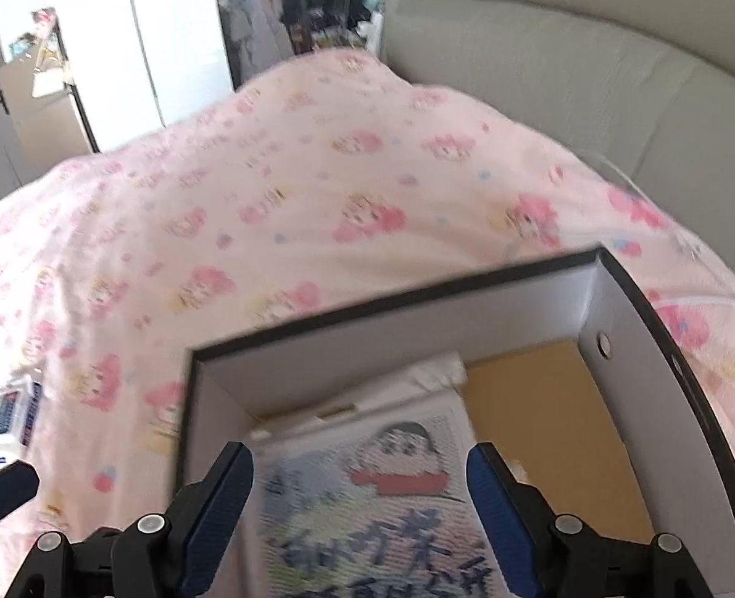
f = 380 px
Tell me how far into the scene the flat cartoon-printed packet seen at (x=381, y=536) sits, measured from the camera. It's roughly 19.8 centimetres from the lens.
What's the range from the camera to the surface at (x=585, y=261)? 23.5 centimetres from the camera.
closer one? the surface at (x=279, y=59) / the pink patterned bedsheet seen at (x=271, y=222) Going with the pink patterned bedsheet seen at (x=271, y=222).
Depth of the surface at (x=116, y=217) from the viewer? 68.8 centimetres from the camera.
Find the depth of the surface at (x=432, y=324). About 25.8 centimetres from the camera.
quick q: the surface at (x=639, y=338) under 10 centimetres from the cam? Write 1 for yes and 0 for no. 0
